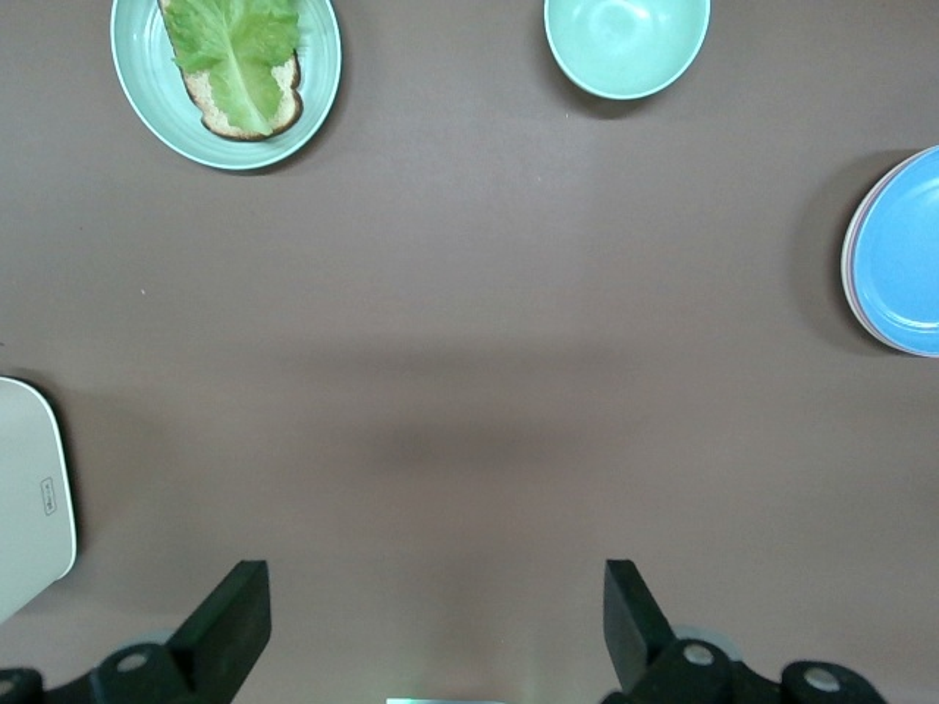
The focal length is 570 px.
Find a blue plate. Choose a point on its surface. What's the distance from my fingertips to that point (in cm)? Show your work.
Where the fingertips would meet: pixel (438, 573), depth ~ 16.4 cm
Blue plate: pixel (895, 260), depth ~ 54.0 cm
Forward = object depth - fingertip depth = 54.0 - 16.4 = 37.6 cm
Right of the fingertips ~ 41.4 cm
Down from the fingertips ~ -15.6 cm
Total distance = sqrt(forward**2 + right**2 + down**2) = sqrt(37.6**2 + 41.4**2 + (-15.6)**2) = 58.1 cm
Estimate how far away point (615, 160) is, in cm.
53.1
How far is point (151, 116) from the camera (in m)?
0.507
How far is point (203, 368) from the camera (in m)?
0.577
